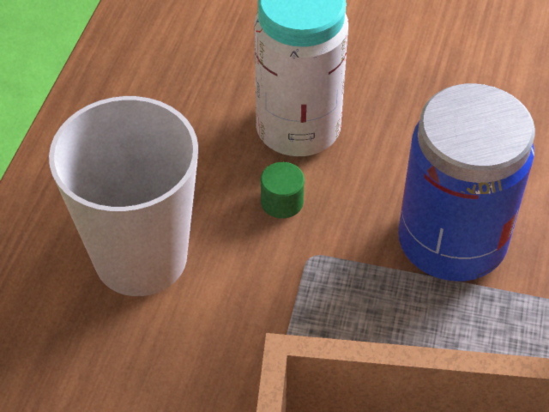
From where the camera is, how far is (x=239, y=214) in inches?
30.70

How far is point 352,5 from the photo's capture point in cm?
90.0

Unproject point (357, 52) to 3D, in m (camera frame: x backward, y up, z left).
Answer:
(-0.870, 0.115, -0.062)

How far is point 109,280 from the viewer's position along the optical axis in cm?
73.1

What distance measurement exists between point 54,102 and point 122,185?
0.421 feet

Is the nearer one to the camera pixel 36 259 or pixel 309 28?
pixel 309 28

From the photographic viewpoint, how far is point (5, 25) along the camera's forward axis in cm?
194.4

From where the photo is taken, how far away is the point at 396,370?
1.893 feet

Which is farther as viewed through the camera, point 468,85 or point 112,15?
point 112,15

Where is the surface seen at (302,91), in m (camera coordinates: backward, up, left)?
(-0.749, 0.074, -0.018)

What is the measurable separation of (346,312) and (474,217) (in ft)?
0.346

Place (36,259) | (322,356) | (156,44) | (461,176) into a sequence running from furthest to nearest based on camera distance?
(156,44)
(36,259)
(461,176)
(322,356)

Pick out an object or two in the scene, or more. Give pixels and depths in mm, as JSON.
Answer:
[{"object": "cylinder", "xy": [282, 190], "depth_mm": 759}, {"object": "cup", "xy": [125, 172], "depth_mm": 739}]

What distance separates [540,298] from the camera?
29.05 inches

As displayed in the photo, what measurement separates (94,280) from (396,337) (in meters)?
0.197

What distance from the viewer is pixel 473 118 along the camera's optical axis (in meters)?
0.673

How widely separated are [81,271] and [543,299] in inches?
11.69

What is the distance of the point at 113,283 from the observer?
73.2 cm
